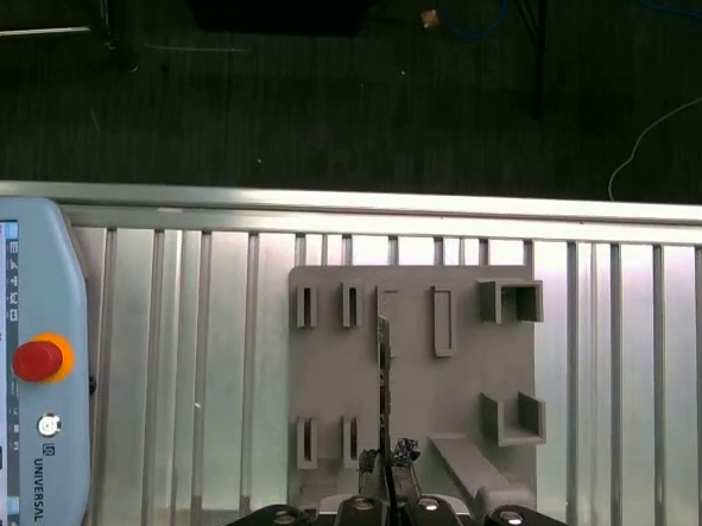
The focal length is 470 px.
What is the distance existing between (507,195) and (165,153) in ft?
2.933

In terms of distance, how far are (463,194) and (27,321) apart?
41.54 inches

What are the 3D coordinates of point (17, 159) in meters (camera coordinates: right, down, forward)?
(-0.851, -0.264, 1.200)

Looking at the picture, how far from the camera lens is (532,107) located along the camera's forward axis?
1.258 m

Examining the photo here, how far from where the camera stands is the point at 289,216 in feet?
1.328

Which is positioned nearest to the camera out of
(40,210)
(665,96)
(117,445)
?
(40,210)

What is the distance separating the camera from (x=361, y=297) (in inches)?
14.65

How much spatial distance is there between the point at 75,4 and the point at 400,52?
2.559 feet

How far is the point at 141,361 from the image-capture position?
0.387 m

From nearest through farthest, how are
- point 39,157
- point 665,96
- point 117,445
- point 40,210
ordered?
point 40,210
point 117,445
point 39,157
point 665,96

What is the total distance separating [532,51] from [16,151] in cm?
137.9

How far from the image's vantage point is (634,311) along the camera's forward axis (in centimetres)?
41.0

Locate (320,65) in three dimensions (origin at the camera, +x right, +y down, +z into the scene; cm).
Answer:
(-8.0, -51.6, 124.1)

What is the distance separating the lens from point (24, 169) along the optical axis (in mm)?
1198

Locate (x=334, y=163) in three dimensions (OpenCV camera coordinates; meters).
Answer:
(-0.042, -0.257, 1.222)

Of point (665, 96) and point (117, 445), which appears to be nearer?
point (117, 445)

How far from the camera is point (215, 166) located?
1214 mm

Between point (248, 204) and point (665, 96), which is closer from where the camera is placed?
point (248, 204)

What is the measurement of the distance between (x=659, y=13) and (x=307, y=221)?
4.739 ft

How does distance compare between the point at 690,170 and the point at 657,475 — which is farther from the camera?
the point at 690,170

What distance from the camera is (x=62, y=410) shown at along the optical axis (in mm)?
345

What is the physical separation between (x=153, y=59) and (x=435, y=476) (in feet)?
4.091

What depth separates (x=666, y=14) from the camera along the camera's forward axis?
4.316 ft
